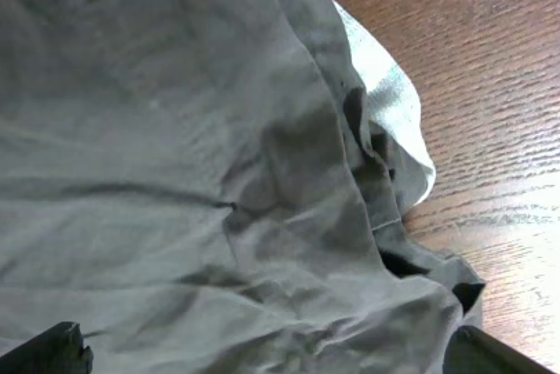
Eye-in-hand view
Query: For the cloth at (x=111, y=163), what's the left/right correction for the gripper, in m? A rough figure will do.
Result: left by 0.07 m
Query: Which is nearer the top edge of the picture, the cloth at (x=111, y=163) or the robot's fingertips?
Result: the cloth at (x=111, y=163)
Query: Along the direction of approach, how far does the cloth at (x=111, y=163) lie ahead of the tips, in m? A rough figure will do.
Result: 0.10 m
